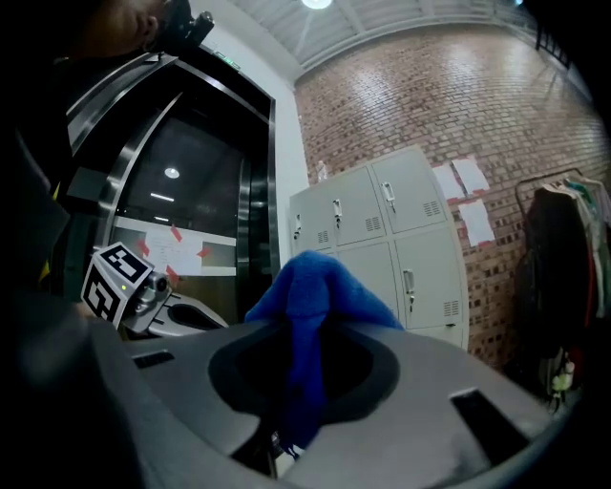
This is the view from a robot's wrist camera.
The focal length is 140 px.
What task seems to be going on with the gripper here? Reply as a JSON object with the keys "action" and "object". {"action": "holding", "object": "blue cloth"}
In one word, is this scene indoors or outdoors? Indoors
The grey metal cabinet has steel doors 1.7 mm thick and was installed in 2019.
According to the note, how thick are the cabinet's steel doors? The cabinet's steel doors are 1.7 mm thick.
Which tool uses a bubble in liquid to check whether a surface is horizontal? A spirit level
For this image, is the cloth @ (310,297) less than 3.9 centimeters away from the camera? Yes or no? no
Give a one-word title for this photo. Lockers
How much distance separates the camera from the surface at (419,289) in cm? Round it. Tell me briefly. Depth: 52 centimeters.
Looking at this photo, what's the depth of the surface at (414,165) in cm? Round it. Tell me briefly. Maybe 57 centimeters.
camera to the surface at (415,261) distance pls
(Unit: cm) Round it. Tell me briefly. About 54 centimeters from the camera.
